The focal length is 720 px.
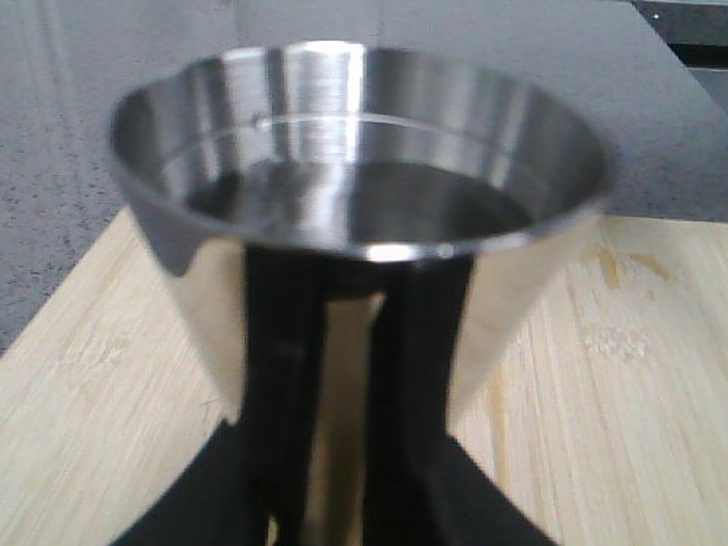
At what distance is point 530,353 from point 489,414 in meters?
0.031

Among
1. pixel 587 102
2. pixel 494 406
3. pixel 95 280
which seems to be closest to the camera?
pixel 494 406

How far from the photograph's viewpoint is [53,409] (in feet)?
0.655

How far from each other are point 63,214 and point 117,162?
0.940 feet

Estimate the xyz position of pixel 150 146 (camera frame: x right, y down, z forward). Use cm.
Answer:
(-2.2, -1.3, 7.1)

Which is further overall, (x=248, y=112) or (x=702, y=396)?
(x=702, y=396)

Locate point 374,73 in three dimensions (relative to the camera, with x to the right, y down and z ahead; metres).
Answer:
(0.001, -0.025, 0.089)

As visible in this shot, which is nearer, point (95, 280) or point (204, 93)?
point (204, 93)

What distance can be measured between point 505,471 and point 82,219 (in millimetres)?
223

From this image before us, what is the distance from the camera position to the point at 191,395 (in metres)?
0.207

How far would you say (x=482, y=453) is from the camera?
193 mm

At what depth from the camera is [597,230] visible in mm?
291

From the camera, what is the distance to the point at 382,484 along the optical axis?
0.240ft

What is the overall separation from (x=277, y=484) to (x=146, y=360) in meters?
0.153

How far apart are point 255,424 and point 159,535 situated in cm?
1.7

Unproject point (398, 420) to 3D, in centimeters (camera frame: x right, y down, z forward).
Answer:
(0.3, 1.3, 6.3)

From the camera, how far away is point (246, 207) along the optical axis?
0.083 meters

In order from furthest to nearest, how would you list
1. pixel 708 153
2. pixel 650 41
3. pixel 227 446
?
pixel 650 41, pixel 708 153, pixel 227 446

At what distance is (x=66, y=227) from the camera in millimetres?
313

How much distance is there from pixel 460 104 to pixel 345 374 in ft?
0.148

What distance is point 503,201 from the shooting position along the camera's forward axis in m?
0.085

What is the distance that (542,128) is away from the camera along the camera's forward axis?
8.1 cm
